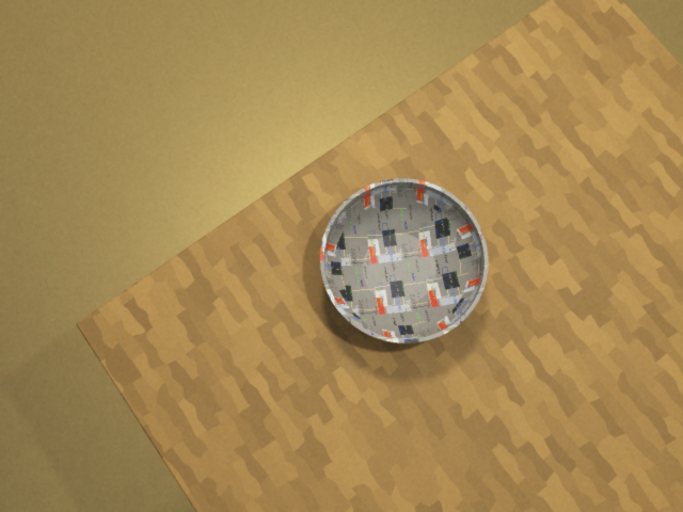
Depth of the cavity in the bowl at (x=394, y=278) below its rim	56 millimeters
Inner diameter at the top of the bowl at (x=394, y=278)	166 millimeters
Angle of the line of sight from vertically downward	12 deg
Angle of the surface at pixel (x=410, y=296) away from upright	90 deg
